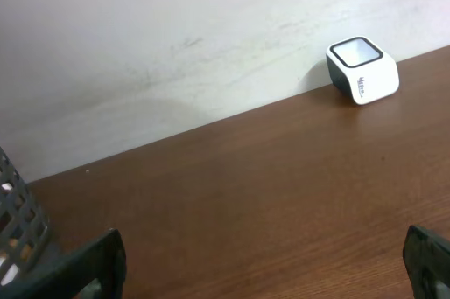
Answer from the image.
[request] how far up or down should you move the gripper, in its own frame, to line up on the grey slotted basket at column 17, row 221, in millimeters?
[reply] down 161 mm
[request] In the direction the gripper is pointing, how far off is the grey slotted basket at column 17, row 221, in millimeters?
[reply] about 188 mm
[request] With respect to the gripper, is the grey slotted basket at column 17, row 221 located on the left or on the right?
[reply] left
